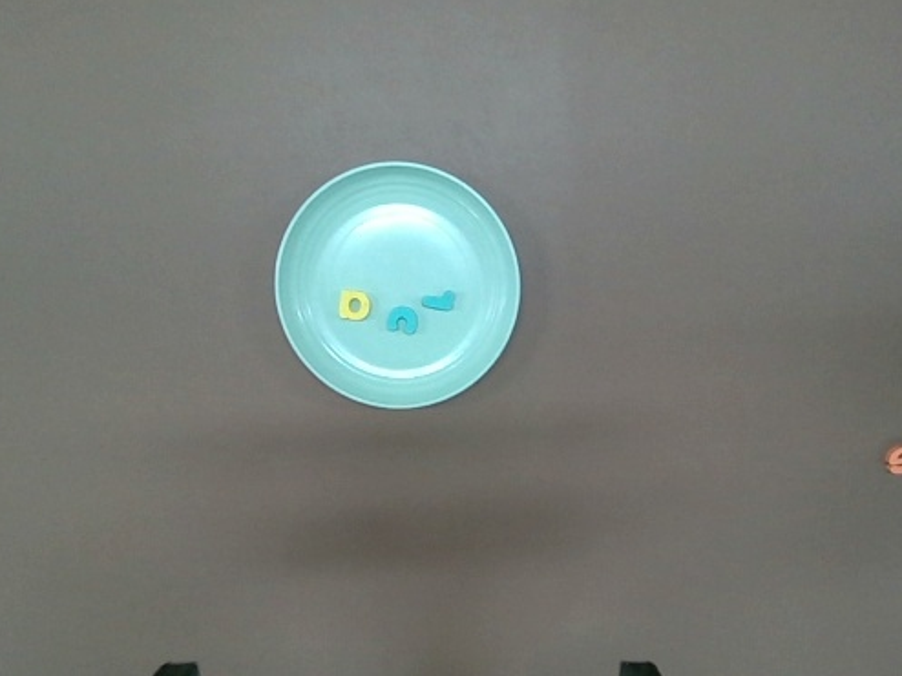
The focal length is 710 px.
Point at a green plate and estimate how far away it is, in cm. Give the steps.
Pixel: (397, 260)
Edges: (398, 163), (398, 408)
Apparent size = 408 - 163 = 245 px
True size ~ 19.8 cm
Distance = focal length * true size / apparent size = 710 * 19.8 / 245 = 57.4 cm
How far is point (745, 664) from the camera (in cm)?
69.3
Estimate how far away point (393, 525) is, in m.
0.65
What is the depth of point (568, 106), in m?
0.57
